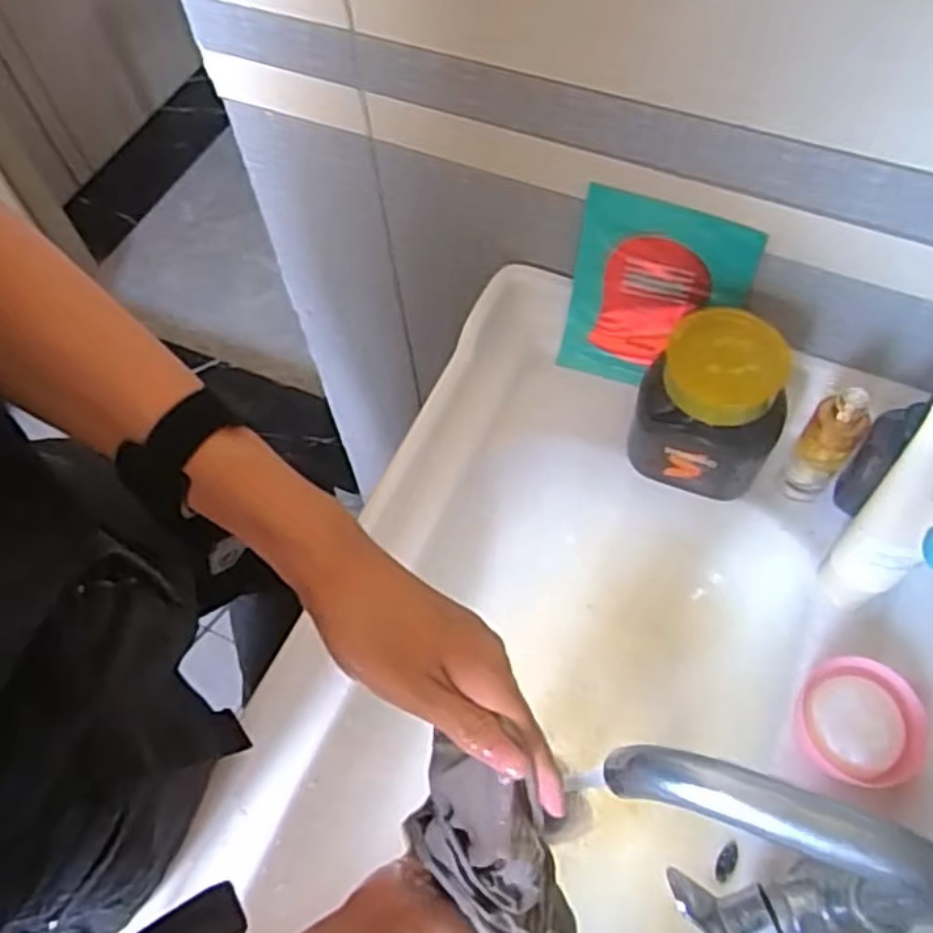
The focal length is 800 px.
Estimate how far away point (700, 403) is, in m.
0.60
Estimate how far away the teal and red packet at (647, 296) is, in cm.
70.3
